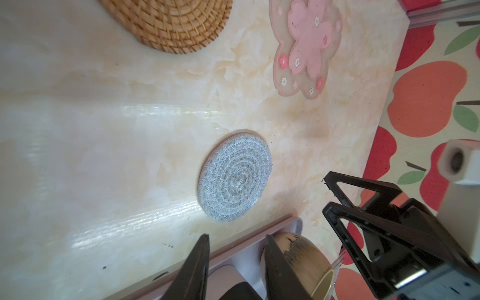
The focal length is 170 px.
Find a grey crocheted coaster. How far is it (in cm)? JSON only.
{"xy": [235, 177], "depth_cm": 20.2}
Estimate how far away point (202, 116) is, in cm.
16.3
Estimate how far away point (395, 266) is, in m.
0.143
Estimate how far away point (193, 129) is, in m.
0.161
